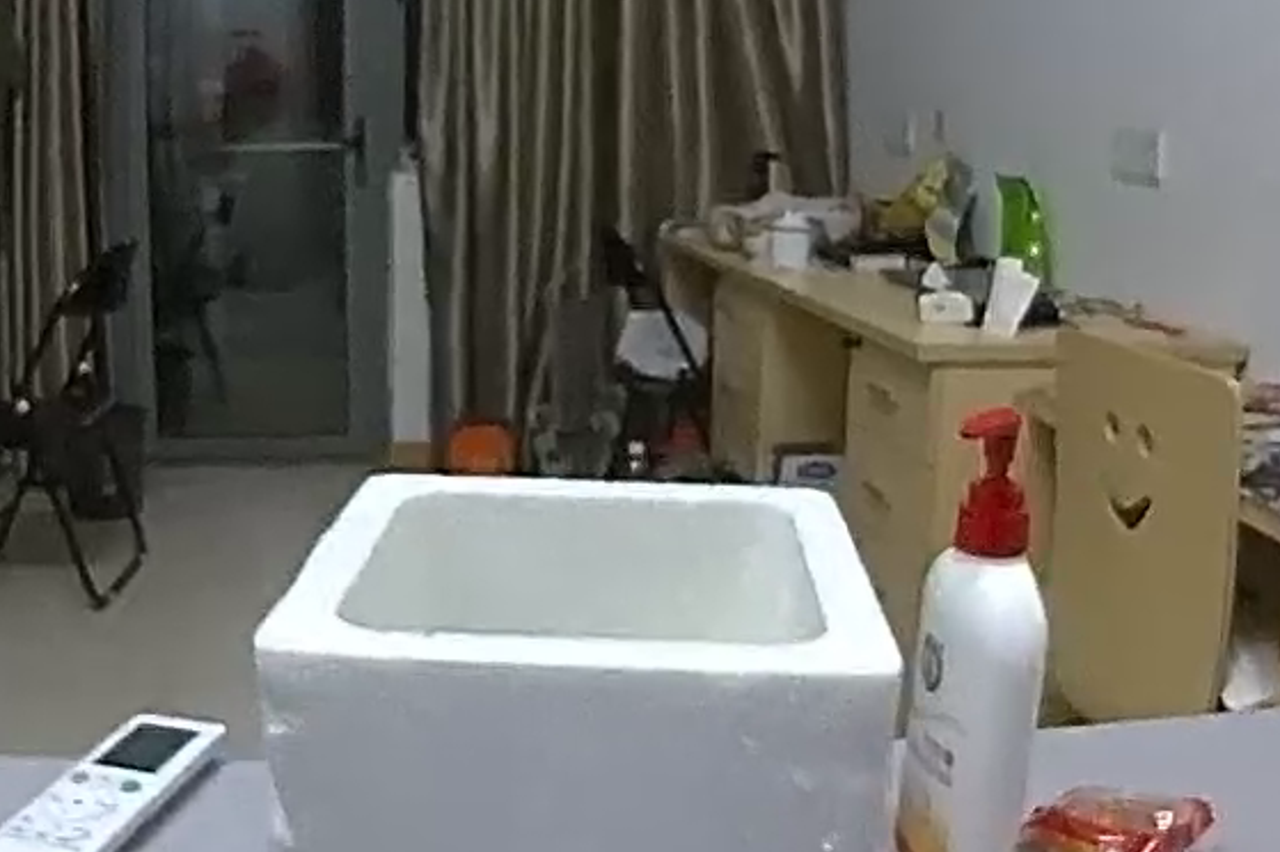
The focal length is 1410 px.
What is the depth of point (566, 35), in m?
3.791
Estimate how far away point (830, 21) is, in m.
3.845
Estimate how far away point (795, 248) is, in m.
2.919
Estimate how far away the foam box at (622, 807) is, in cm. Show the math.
Real span: about 16.6 cm
Edge pixels: (277, 797), (888, 816)
Apparent span = sqrt((888 - 277)^2 + (816 - 797)^2) = 611 px
Distance from the camera = focal length * real span / apparent span = 1410 * 16.6 / 611 = 38.3 cm
